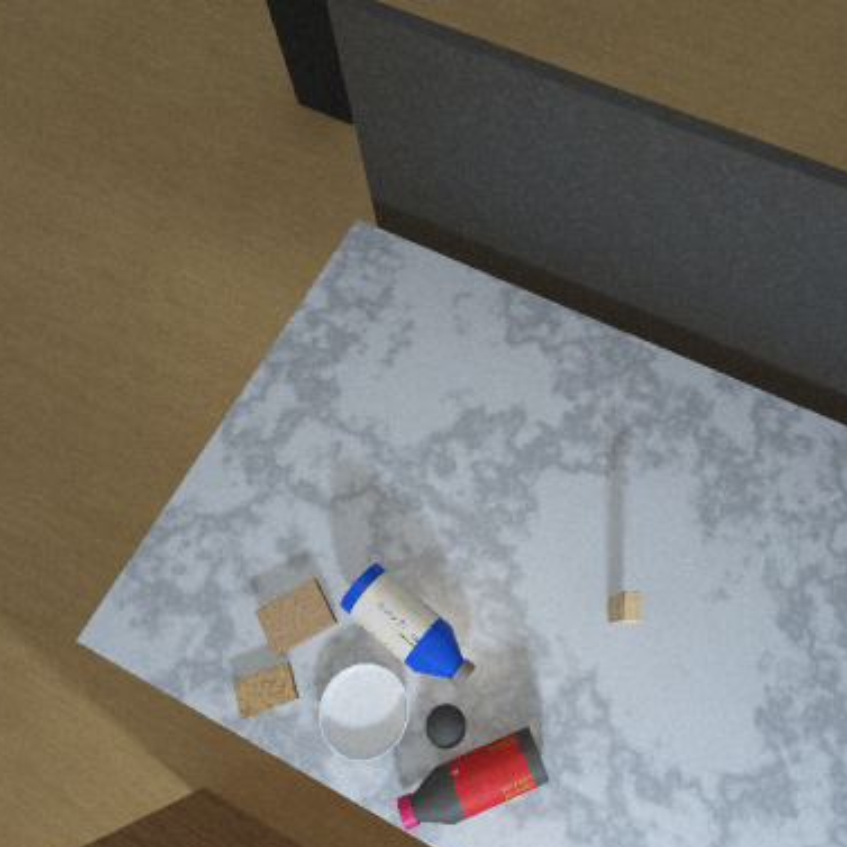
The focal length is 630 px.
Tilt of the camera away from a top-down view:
21 degrees
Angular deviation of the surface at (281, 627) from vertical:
90 degrees
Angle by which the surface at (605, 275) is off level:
90 degrees
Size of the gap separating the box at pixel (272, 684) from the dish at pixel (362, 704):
2.8 cm
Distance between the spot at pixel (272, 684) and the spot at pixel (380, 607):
14.9 cm
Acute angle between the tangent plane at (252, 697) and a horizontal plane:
1 degree
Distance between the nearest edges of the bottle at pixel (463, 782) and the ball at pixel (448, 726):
1.0 cm
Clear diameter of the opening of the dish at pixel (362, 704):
9.2 cm
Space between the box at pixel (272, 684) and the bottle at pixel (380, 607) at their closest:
8.2 cm
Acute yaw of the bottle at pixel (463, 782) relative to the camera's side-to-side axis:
20 degrees
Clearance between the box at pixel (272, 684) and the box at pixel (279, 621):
0.9 cm
